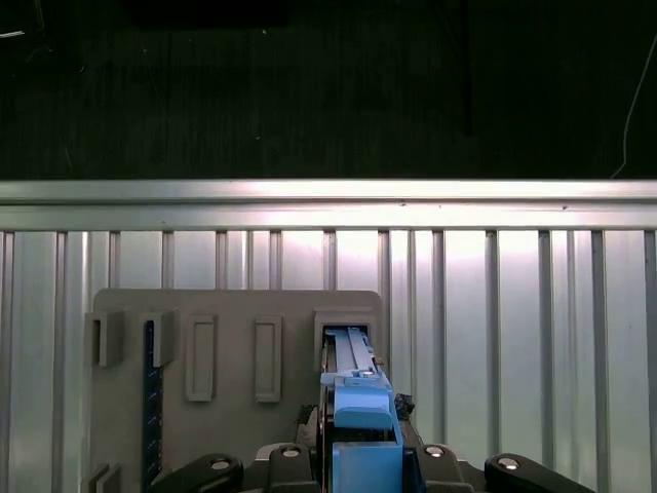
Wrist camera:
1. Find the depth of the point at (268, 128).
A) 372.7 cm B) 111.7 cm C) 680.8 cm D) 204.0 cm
B) 111.7 cm
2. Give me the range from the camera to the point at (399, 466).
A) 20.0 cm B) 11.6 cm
B) 11.6 cm
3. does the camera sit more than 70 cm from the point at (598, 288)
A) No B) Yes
A) No
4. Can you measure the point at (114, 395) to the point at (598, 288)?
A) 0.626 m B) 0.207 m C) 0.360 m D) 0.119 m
C) 0.360 m
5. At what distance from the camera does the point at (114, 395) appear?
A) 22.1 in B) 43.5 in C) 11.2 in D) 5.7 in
C) 11.2 in
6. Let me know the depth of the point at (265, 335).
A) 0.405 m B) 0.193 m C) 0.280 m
C) 0.280 m
